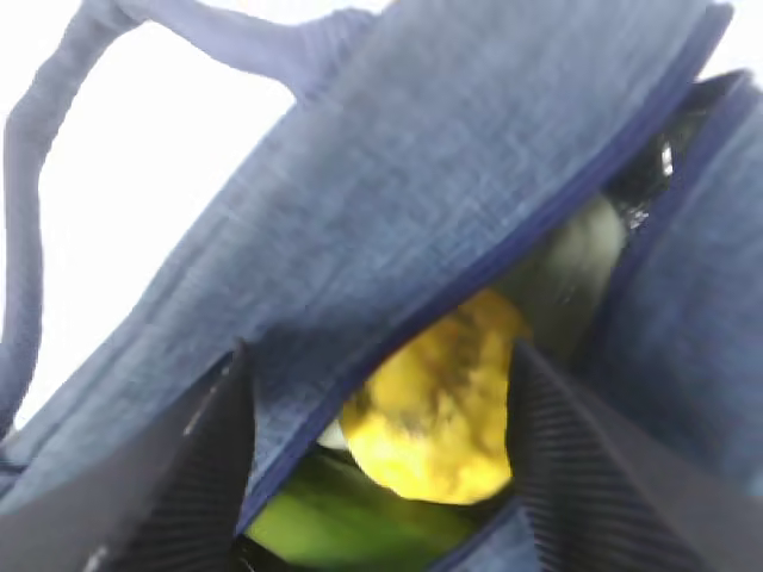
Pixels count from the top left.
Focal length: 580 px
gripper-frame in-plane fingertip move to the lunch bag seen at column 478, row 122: right by 1.9 cm / up by 5.2 cm
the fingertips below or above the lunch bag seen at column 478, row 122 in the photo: below
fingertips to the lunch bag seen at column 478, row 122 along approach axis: 1.0 cm
